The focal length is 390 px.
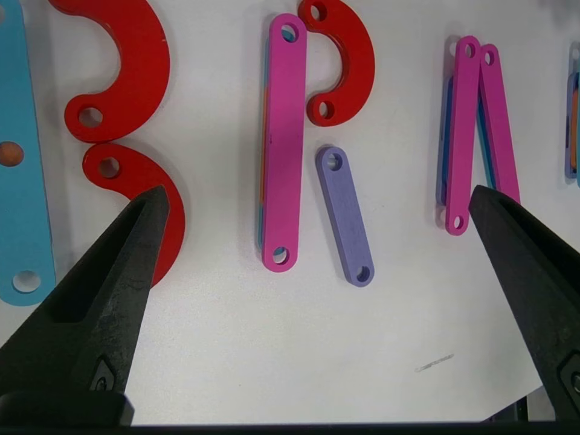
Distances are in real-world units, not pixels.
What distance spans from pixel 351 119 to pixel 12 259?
18.0 cm

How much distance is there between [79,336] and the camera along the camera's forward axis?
7.0cm

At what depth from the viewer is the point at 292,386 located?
23.2cm

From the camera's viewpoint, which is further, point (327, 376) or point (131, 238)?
point (327, 376)

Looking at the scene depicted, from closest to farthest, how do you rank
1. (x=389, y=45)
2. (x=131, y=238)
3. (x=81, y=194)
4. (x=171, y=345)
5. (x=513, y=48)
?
(x=131, y=238) → (x=81, y=194) → (x=171, y=345) → (x=389, y=45) → (x=513, y=48)

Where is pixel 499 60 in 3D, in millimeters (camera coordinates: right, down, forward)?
(144, -108, 265)

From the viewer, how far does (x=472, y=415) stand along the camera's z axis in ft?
1.031

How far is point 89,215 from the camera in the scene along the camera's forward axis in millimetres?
173

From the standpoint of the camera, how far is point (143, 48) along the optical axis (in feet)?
0.547

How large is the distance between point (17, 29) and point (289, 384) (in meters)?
0.215

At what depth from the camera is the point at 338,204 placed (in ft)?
0.732

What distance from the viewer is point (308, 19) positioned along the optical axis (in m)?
0.202

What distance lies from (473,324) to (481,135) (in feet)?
0.474

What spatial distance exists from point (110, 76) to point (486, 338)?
317 mm

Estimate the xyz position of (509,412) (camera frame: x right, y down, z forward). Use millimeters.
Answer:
(195, 173, 343)

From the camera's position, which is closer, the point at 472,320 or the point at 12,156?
the point at 12,156

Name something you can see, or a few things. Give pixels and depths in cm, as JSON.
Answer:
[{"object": "long pink bar", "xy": [283, 139], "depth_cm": 20.0}, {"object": "short purple bar", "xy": [345, 214], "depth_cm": 22.6}, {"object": "blue bar", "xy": [2, 151], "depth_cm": 14.8}]

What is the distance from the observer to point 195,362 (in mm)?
203
